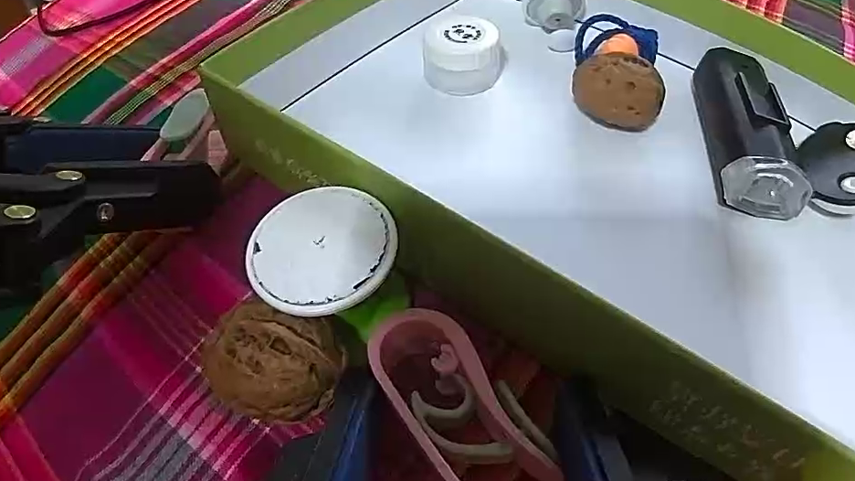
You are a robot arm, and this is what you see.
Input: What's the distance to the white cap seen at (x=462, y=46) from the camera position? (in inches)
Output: about 7.1 inches
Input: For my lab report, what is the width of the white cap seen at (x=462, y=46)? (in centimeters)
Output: about 2.8 centimeters
